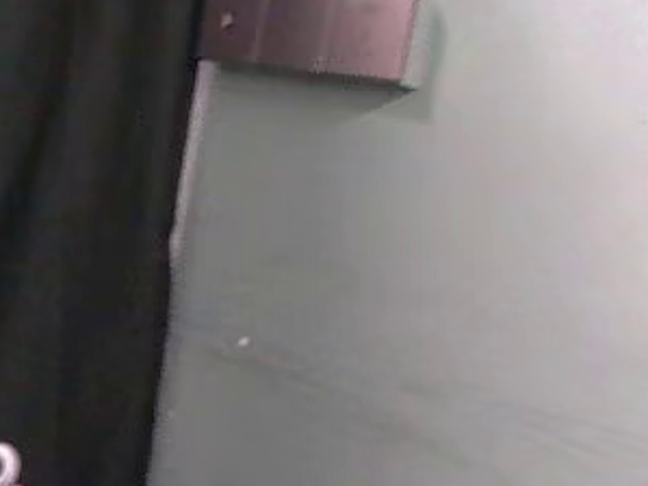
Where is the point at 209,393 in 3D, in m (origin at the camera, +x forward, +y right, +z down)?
(0.970, -0.130, 0.172)

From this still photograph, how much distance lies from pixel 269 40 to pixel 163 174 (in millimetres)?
195

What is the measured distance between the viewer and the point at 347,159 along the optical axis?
2.859 ft

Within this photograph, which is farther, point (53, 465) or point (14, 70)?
point (53, 465)

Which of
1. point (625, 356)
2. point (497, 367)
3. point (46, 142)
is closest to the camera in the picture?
point (625, 356)

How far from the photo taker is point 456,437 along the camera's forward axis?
2.595 feet

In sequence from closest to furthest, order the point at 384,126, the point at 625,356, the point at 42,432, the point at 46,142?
the point at 625,356 < the point at 384,126 < the point at 46,142 < the point at 42,432

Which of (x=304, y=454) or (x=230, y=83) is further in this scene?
(x=230, y=83)

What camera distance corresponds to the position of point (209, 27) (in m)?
0.935

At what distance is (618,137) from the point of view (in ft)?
2.344

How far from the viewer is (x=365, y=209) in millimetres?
858

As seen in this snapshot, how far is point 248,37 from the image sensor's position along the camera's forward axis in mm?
901

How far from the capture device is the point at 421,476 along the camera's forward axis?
811 millimetres

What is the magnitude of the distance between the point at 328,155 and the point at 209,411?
323mm

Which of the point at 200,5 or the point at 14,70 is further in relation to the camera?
the point at 200,5

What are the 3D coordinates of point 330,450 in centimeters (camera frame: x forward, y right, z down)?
(87.2, 0.7, 21.4)

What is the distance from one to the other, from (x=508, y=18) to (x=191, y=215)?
42.2 cm

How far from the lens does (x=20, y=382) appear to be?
37.35 inches

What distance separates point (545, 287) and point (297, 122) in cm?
32.0

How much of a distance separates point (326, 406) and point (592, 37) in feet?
1.433

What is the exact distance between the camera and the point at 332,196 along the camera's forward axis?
2.891 feet

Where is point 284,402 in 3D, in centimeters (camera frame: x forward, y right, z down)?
(90.7, -4.1, 17.1)

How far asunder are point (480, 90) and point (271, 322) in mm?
329
